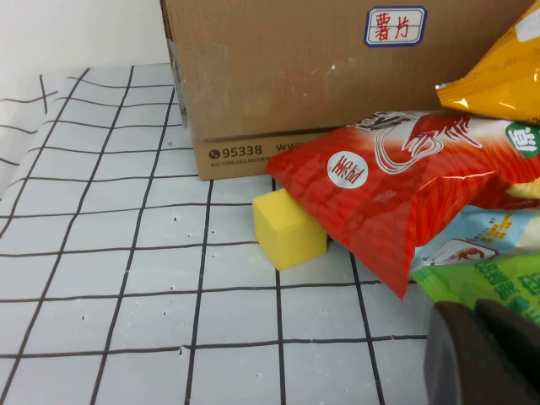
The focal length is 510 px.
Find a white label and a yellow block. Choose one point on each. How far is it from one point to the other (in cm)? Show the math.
White label: at (396, 25), depth ~ 31.8 cm
Yellow block: at (288, 229), depth ~ 28.7 cm
Offset in the image plane ~ 14.2 cm
Depth offset = 31.8 - 28.7 = 3.1 cm
Distance = sqrt(offset in the image plane**2 + depth offset**2) = sqrt(14.2**2 + 3.1**2) = 14.5 cm
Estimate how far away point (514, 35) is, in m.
0.256
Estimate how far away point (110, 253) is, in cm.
32.8
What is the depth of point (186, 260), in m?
0.319
